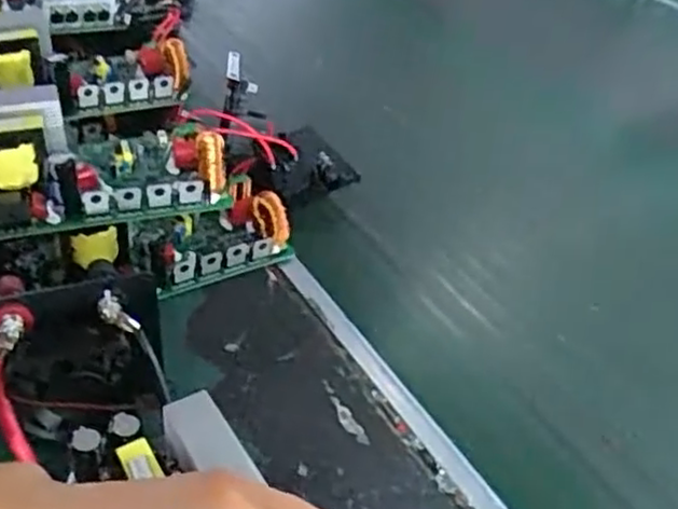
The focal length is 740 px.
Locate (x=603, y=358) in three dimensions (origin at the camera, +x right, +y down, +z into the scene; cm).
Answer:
(43.2, 17.1, 123.9)

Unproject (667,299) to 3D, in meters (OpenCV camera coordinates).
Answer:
(0.511, 0.070, 1.183)

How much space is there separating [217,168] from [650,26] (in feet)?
3.290

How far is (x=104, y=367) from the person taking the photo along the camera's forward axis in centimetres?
38.4

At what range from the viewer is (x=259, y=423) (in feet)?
1.388

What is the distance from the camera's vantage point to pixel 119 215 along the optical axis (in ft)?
1.527

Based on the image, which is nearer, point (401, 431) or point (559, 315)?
point (401, 431)

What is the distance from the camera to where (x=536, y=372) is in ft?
4.283

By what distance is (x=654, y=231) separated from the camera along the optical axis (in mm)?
1162

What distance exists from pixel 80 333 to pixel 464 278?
3.044 feet

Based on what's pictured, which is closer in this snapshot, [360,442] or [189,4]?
[360,442]

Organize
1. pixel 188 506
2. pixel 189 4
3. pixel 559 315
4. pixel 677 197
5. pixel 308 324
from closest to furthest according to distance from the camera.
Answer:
pixel 188 506 < pixel 308 324 < pixel 189 4 < pixel 677 197 < pixel 559 315

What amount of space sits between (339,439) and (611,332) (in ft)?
2.994

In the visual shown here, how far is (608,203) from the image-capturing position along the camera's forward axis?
3.885ft

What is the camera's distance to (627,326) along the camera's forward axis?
1216 millimetres

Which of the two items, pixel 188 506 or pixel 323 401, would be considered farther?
pixel 323 401

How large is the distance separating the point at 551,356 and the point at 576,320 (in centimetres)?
8.2

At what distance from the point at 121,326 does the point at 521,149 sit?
1.129 meters

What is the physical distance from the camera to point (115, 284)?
38.0cm

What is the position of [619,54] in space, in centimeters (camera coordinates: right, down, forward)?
(47.5, -34.0, 128.6)

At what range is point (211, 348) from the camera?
469 mm

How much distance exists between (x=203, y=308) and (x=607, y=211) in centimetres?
86.6

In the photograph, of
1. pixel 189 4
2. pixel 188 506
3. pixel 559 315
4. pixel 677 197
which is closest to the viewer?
pixel 188 506
